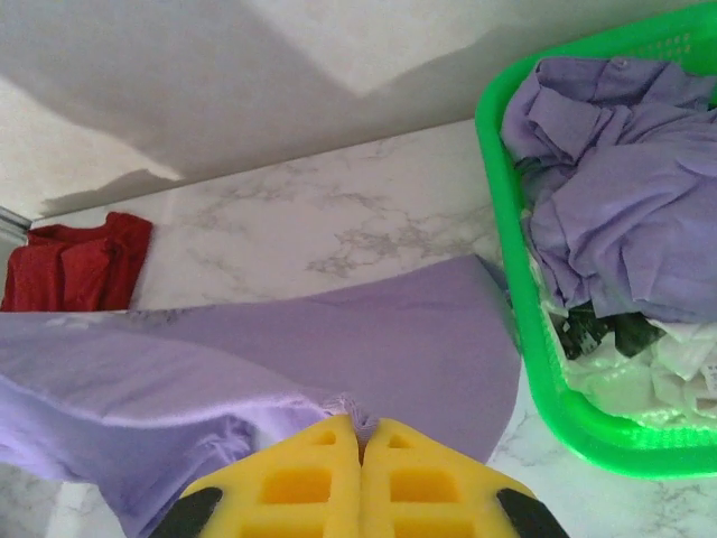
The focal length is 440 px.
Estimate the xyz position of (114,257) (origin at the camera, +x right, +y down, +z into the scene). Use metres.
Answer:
(-0.345, -0.022, 0.622)

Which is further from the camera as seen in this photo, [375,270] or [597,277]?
[375,270]

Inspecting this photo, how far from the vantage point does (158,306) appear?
1.992 ft

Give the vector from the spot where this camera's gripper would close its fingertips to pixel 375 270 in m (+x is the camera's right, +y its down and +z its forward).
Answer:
(0.020, -0.038, 0.420)

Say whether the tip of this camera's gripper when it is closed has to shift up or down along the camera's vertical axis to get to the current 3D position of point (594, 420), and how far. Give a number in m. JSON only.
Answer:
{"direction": "down", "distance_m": 0.088}

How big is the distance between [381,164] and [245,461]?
52.2 cm

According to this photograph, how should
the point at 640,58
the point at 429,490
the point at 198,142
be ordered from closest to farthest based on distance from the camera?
the point at 429,490 < the point at 640,58 < the point at 198,142

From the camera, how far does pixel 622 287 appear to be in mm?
348

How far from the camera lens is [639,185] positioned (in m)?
0.353

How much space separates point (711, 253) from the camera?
323mm

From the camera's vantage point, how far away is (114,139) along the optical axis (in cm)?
59.3

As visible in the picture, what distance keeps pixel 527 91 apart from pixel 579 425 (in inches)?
11.53

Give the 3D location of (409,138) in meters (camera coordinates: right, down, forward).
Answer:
(0.065, -0.172, 0.564)

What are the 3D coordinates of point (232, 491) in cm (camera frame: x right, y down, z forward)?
(-1.8, 3.2, 6.3)

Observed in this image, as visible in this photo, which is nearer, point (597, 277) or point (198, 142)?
point (597, 277)

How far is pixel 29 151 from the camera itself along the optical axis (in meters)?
0.618

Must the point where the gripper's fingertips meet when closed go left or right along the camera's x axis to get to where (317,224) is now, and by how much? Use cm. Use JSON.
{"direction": "left", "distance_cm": 5.3}

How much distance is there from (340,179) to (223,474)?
53.2 centimetres

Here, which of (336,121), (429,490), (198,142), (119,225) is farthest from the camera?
(119,225)

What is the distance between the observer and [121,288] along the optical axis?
611 millimetres

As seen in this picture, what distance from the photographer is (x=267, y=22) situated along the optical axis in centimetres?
43.0

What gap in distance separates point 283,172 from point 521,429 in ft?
1.433

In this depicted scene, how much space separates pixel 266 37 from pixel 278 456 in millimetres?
466

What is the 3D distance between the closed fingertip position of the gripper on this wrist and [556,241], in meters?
0.330

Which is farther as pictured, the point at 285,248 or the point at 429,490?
the point at 285,248

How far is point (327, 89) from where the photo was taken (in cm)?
51.4

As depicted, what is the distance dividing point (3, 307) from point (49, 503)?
11.89 inches
